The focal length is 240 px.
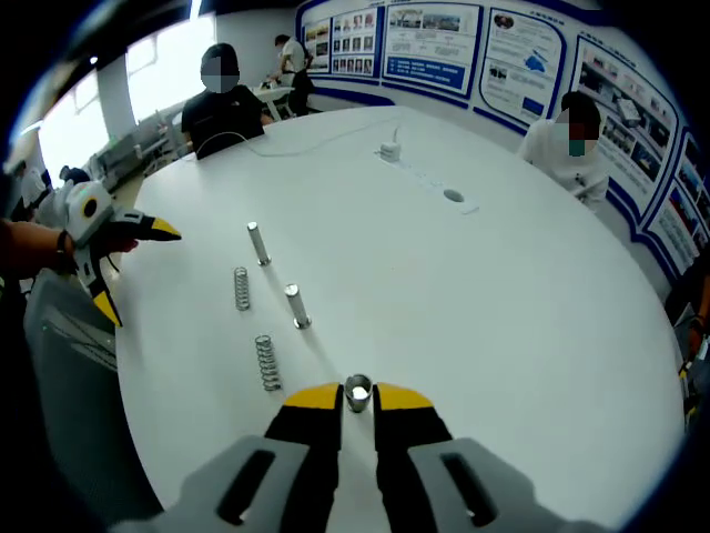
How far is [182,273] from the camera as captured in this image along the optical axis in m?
0.25

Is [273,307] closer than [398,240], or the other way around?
[273,307]

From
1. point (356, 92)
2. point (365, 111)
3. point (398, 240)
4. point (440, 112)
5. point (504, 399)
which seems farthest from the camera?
point (356, 92)

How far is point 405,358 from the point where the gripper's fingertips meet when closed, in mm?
92

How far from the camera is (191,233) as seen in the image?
30.4cm

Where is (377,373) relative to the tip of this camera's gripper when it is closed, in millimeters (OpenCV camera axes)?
(13, 27, 71)

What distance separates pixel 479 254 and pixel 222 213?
0.41 meters

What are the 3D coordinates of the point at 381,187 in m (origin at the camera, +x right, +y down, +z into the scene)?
(0.038, -0.153, 0.388)

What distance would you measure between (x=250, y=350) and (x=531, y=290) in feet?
1.18

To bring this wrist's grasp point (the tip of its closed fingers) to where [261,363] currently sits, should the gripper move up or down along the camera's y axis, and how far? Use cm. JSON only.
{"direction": "down", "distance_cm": 2.2}

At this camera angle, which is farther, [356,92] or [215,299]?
[356,92]

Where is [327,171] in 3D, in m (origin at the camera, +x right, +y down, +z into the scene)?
(-0.061, -0.199, 0.418)

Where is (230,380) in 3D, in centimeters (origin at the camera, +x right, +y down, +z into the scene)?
(-12.2, 10.0, 18.1)

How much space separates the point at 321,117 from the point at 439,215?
26.13 inches

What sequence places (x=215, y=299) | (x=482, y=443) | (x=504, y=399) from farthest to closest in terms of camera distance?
1. (x=215, y=299)
2. (x=504, y=399)
3. (x=482, y=443)

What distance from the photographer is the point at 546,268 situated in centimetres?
29.2

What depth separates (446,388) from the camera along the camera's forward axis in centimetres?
18.8

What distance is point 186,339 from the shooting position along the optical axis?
0.20 meters

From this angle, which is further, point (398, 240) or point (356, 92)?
point (356, 92)

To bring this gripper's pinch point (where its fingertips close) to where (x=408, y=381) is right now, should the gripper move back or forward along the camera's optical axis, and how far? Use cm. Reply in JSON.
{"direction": "forward", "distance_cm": 6.7}

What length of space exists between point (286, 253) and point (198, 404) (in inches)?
8.09

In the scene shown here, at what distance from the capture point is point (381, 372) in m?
0.20

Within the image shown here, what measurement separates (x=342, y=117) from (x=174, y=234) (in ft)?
2.38

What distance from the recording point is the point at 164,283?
0.24 m

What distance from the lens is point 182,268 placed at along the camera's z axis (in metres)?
0.26

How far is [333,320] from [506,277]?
9.29 inches

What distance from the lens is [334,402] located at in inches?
3.19
